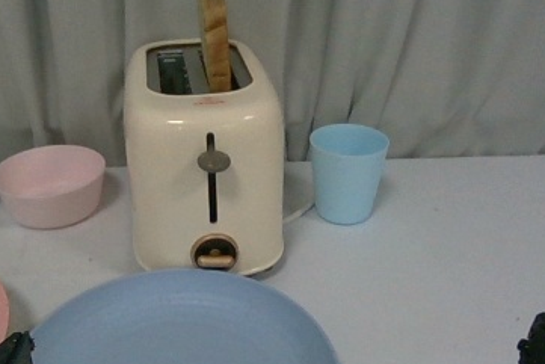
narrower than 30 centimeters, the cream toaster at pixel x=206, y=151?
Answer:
yes
